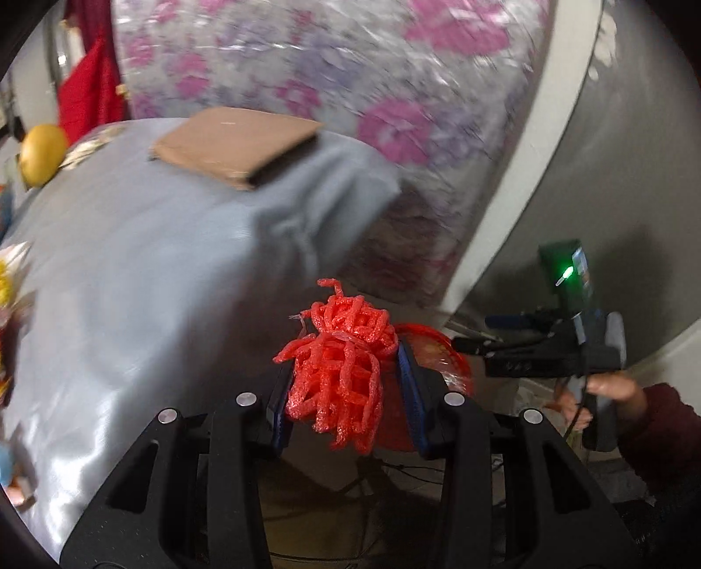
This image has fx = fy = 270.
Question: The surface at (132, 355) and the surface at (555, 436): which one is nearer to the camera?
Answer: surface at (555, 436)

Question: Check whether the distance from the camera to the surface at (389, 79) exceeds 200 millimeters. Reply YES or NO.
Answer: YES.

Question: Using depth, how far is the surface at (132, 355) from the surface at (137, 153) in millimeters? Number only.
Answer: 264

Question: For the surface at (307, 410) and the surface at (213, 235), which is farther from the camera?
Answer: surface at (213, 235)

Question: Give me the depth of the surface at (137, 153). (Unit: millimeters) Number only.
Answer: 216

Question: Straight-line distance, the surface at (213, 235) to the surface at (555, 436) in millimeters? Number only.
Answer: 176

